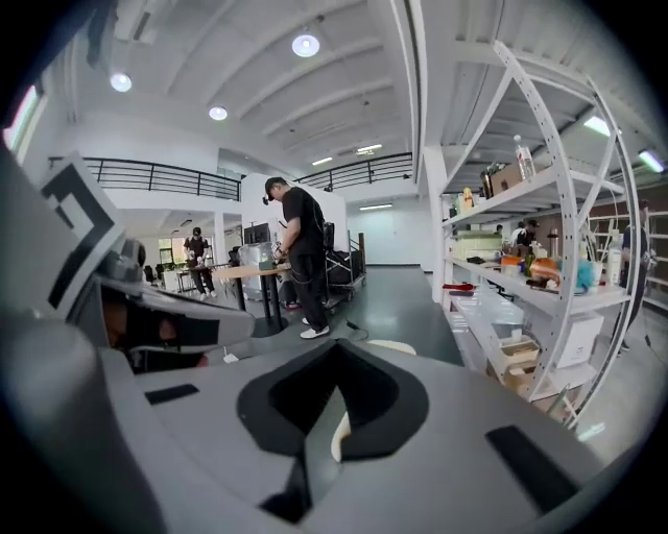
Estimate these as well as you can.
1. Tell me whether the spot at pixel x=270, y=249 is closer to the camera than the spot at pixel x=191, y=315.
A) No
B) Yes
A)
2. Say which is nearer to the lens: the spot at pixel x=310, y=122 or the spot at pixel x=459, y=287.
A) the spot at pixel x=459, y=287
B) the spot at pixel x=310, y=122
A)
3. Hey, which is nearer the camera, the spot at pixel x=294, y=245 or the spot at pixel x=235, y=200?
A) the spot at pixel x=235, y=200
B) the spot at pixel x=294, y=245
B)
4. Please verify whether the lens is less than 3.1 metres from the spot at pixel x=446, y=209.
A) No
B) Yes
B)
